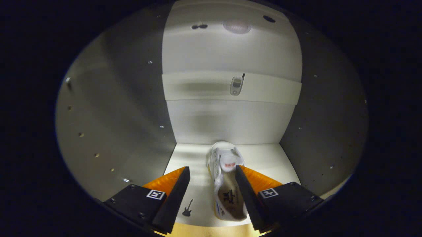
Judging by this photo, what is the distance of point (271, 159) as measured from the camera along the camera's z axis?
10.41 inches

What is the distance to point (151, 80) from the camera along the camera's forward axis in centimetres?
17.8

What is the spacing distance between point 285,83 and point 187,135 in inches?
12.52

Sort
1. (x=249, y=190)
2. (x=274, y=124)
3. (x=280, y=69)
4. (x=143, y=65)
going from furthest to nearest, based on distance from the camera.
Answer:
(x=274, y=124), (x=280, y=69), (x=143, y=65), (x=249, y=190)

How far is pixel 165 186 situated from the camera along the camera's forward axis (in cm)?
8.1

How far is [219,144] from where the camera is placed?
305mm

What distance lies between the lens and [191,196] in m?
0.18

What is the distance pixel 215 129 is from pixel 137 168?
0.23m

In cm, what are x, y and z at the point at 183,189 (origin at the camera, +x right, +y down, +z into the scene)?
(-3.5, 9.0, 10.0)

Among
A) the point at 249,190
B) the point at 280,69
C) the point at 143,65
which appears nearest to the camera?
the point at 249,190

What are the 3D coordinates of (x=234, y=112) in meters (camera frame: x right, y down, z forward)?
(0.053, -0.030, 0.266)

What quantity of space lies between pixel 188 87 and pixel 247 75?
137 millimetres

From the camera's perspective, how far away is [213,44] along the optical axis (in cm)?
17.4

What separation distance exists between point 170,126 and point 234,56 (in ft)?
0.87

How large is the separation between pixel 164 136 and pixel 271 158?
1.001 feet

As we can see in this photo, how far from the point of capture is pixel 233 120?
28.0cm

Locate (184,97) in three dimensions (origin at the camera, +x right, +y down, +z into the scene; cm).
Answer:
(-7.0, -7.0, 24.7)

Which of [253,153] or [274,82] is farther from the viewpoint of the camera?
[253,153]

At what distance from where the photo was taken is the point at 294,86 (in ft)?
0.69

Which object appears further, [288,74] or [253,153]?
[253,153]

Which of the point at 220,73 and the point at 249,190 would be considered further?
the point at 220,73

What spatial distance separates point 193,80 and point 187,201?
1.002ft

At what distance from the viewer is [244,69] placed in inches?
8.05
